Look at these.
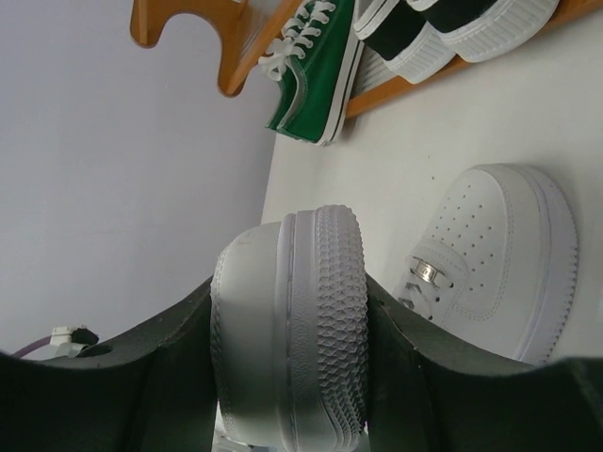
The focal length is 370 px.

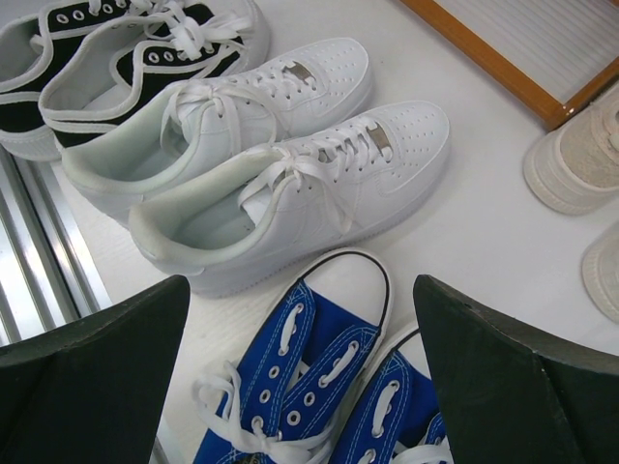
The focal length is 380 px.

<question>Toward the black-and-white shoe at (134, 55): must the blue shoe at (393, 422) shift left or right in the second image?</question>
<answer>left</answer>
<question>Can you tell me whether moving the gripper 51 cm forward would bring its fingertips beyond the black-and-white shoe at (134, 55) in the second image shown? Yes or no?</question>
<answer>Yes.</answer>
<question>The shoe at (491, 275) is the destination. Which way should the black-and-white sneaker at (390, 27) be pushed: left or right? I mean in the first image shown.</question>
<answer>right</answer>
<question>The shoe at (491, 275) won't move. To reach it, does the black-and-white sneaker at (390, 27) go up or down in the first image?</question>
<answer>down</answer>
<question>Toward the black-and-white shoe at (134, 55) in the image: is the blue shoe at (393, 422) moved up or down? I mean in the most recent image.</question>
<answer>up</answer>
